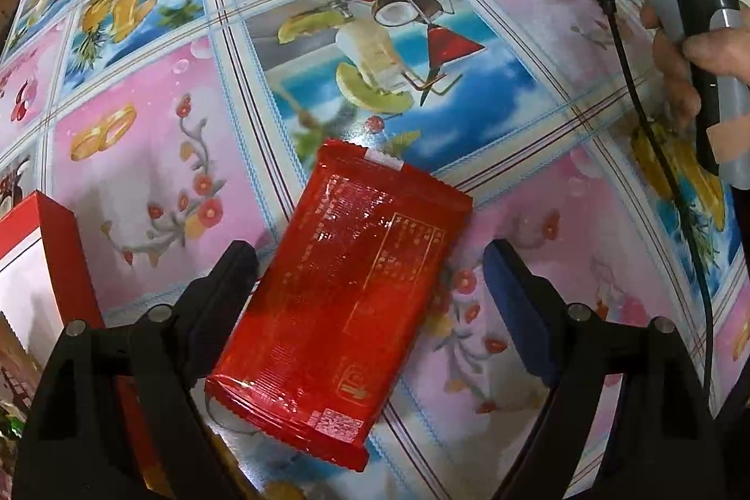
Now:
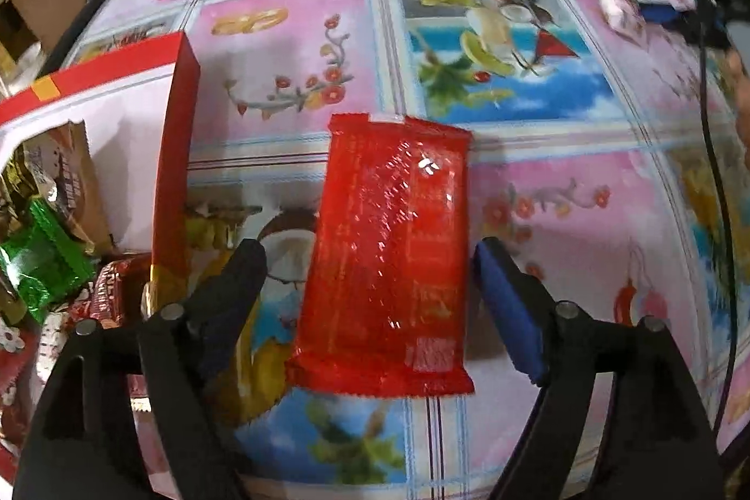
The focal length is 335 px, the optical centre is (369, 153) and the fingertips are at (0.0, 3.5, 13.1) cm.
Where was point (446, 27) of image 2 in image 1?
[315, 67]
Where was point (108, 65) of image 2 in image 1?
out of view
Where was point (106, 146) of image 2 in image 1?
[33, 332]
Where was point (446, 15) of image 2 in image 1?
[312, 50]
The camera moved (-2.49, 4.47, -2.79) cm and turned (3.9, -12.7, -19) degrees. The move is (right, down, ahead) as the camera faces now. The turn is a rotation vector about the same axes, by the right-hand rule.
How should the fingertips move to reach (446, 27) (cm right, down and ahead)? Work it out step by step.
In image 1: (315, 67)
Lens distortion: too large to triangulate
Depth ~ 18.9 cm
Right of the camera ~ 4.7 cm
Down from the camera ~ -7.6 cm
Offset = (right, down, depth) - fingertips = (4.7, -7.6, 18.9) - (0.0, 3.5, 13.1) = (4.7, -11.1, 5.8) cm
If I closed now, would that point be between the fingertips? no
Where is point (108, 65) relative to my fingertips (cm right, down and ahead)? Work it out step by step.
In image 1: out of view, so can't triangulate
Depth ~ 15.5 cm
Right of the camera ~ -16.1 cm
Down from the camera ~ -5.4 cm
Offset = (right, down, depth) - fingertips = (-16.1, -5.4, 15.5) - (0.0, 3.5, 13.1) = (-16.1, -8.9, 2.4) cm
If I closed now, would that point be between the fingertips? no
